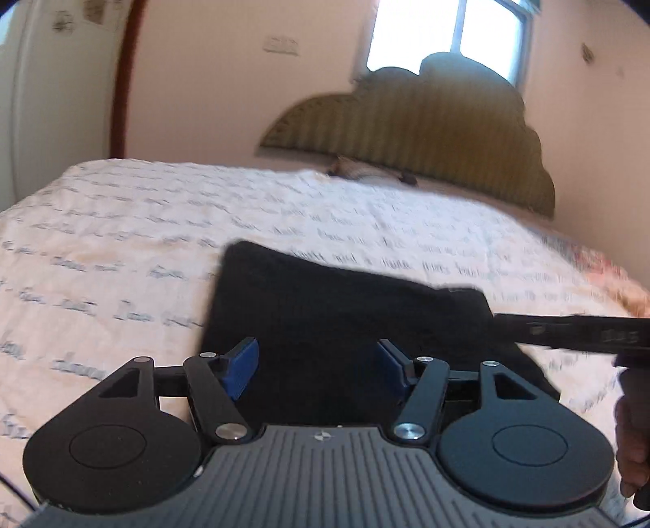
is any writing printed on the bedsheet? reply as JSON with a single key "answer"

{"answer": "yes"}

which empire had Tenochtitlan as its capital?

The Aztec Empire

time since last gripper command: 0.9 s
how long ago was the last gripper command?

The last gripper command was 0.9 s ago.

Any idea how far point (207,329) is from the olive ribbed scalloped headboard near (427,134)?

About 155.9 centimeters, straight-line.

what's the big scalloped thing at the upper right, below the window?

It's a ribbed, olive-coloured headboard.

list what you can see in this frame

There's a bed with a white printed sheet, a black cloth, a headboard, a window, a wall switch plate, a door, a black gripper and part of someone's hand.

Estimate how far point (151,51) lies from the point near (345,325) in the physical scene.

It comes to 157.2 centimeters.

